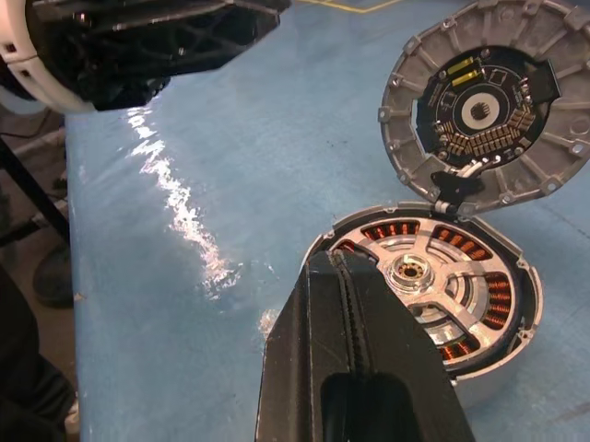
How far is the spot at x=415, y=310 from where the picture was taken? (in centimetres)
around 14.8 cm

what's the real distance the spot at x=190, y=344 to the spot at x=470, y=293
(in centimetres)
around 13.9 cm

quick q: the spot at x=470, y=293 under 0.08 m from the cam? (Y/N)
N

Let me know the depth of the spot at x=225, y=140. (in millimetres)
around 353 mm

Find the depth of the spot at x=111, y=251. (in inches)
around 10.4 in

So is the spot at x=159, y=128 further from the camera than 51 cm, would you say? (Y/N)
N

